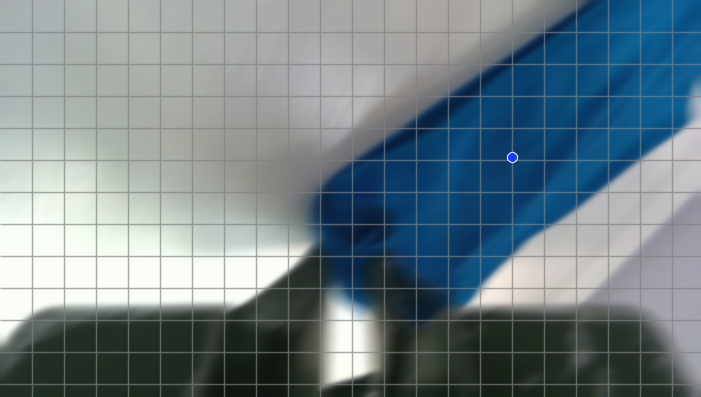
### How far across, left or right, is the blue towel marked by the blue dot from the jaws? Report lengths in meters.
Approximately 0.078 metres to the right.

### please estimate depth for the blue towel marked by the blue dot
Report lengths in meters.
Approximately 0.169 metres.

